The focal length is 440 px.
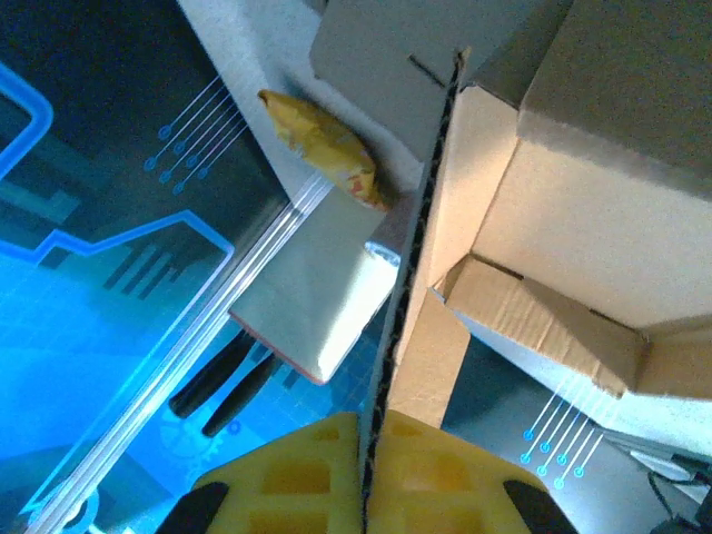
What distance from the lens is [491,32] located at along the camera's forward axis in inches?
7.57

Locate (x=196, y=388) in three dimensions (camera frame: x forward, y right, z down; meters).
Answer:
(0.456, -0.170, 0.123)

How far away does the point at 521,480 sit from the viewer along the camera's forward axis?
0.063 m

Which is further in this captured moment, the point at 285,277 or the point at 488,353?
the point at 488,353

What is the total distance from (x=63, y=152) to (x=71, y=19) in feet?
0.411

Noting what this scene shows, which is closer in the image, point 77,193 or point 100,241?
point 77,193

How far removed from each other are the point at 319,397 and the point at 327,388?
2.3 cm

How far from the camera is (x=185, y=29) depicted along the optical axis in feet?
1.475

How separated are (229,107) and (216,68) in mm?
68

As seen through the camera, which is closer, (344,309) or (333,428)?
(333,428)

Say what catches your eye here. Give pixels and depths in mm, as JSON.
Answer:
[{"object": "yellow snack packet", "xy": [323, 145], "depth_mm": 366}]

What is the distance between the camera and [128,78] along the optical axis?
431mm

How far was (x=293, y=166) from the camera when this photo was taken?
627 mm

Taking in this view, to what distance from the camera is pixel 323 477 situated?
0.070 m

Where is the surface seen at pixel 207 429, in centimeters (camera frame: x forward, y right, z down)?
(44.9, -15.6, 16.4)

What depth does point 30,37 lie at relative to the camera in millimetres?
340

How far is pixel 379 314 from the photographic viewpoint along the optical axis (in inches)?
35.30

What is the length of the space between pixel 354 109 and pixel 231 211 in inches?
18.24
